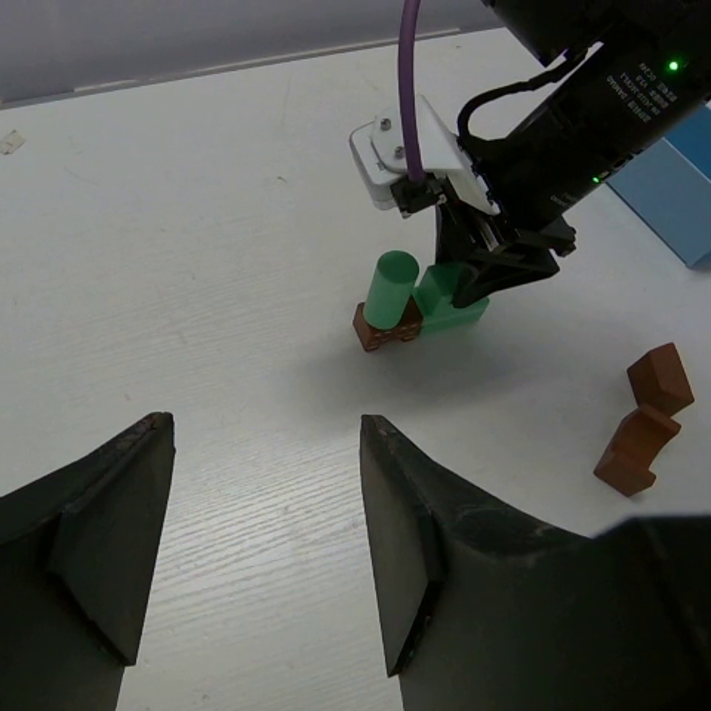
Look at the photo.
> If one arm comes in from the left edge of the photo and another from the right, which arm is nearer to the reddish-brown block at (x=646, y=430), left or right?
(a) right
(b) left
(a) right
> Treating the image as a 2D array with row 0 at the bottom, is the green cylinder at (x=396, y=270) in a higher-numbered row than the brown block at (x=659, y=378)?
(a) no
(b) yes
(b) yes
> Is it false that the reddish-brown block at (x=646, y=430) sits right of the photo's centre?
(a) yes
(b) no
(b) no
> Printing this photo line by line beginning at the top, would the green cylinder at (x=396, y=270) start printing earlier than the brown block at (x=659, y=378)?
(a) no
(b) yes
(b) yes
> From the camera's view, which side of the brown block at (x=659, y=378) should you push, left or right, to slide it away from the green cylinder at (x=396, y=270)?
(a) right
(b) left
(b) left
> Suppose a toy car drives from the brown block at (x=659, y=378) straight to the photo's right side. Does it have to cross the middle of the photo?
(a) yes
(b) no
(b) no
